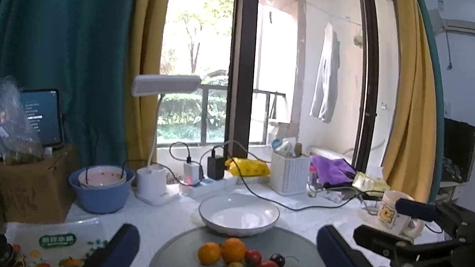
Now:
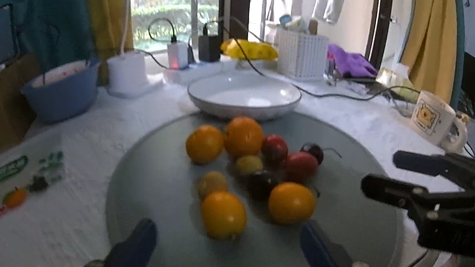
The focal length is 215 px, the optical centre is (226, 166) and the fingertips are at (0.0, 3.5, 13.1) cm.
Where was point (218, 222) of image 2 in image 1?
out of view
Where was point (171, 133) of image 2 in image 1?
[186, 241]
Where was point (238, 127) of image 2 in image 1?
[230, 244]
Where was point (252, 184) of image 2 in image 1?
out of view
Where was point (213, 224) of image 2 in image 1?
out of view
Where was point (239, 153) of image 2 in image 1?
[230, 260]
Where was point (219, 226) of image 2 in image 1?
out of view
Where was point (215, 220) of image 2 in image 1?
out of view
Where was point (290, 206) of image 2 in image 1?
out of view
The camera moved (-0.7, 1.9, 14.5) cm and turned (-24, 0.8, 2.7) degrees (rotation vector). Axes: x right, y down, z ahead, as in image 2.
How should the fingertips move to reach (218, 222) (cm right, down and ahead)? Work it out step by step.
In image 1: out of view, so can't triangulate
Depth: about 14.0 cm
Right of the camera = (x - centre x) * depth / focal length = (218 - 226) * 14.0 / 215 = -0.5 cm
Down from the camera = (y - centre y) * depth / focal length = (222 - 166) * 14.0 / 215 = 3.6 cm
From the fingertips = (right, down, depth) - fingertips = (-0.5, 3.6, 14.0) - (0.0, 3.5, 13.1) = (-0.5, 0.1, 0.9) cm
Between the fingers? maybe
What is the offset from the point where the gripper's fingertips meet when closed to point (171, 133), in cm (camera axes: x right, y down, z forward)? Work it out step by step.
In image 1: (186, 241)
Lens distortion: too large to triangulate
Depth: about 26.4 cm
Right of the camera: about -7.0 cm
Down from the camera: about -4.3 cm
From the fingertips = (right, down, depth) - fingertips = (-7.0, -4.3, 26.4) - (0.0, 3.5, 13.1) = (-7.0, -7.8, 13.3) cm
Between the fingers? no
